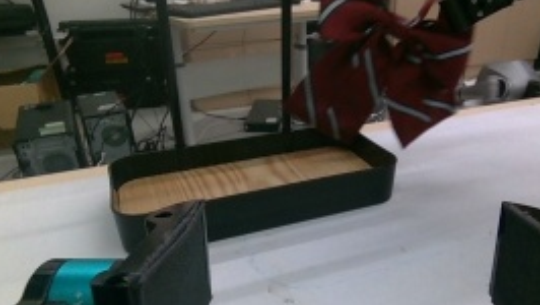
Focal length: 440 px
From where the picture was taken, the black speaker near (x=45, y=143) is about 52.4 inches away.
